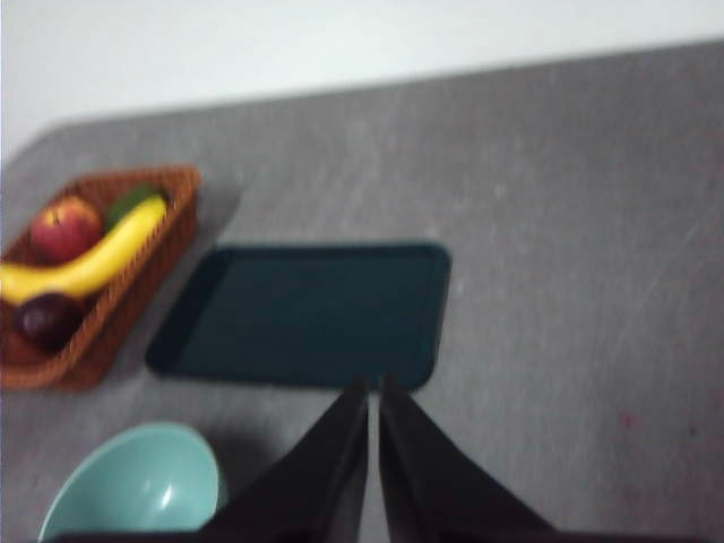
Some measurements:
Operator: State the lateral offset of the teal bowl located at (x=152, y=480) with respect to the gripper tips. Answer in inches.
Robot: 6.2 in to the left
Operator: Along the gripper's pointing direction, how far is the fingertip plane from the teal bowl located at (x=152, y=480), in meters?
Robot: 0.184 m
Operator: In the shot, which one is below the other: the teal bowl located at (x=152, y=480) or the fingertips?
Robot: the teal bowl located at (x=152, y=480)
